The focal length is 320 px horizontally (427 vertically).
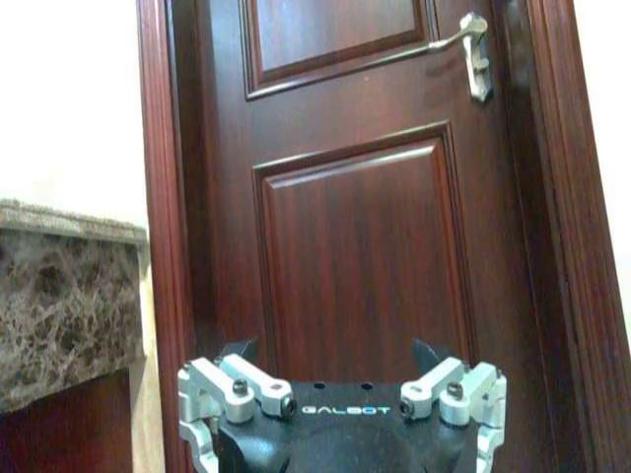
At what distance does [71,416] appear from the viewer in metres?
0.522

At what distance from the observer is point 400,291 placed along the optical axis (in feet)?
2.269

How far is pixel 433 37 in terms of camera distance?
708 mm

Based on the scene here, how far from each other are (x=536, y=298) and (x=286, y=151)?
1.874ft

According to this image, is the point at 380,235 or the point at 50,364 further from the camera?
the point at 380,235

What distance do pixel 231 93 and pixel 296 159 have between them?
20.6 centimetres

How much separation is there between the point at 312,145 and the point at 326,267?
0.212 meters

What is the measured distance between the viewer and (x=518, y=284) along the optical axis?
0.652 m

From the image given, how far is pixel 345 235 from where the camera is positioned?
71.5cm

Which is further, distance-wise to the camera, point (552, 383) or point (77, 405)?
point (552, 383)

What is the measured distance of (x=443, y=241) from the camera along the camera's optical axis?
26.84 inches

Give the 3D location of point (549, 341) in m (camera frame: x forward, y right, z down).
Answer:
(0.601, 0.433, 0.144)

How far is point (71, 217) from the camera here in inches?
19.01

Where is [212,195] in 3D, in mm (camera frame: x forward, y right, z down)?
(763, -256, -79)

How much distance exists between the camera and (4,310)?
412 millimetres

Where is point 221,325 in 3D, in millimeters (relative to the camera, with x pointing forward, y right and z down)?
(740, -228, 148)

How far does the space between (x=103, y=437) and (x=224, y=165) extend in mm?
474

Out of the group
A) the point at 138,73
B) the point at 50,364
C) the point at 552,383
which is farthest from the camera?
the point at 138,73

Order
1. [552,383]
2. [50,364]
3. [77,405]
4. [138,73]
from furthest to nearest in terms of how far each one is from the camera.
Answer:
[138,73] → [552,383] → [77,405] → [50,364]

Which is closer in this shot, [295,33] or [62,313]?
[62,313]

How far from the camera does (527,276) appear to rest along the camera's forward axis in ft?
2.121

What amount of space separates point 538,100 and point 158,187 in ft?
2.429

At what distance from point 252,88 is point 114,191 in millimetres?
366
